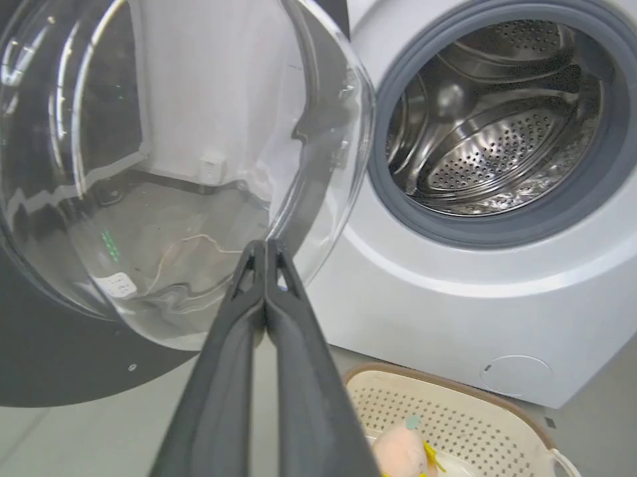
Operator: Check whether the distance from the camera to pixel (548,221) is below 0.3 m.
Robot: no
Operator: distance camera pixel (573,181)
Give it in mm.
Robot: 486 mm
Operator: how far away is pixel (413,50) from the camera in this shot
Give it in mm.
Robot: 412 mm
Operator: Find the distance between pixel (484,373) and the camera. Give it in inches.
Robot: 25.3 in
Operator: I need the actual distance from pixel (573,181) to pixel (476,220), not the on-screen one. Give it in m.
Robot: 0.132 m
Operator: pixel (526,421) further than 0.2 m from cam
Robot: yes
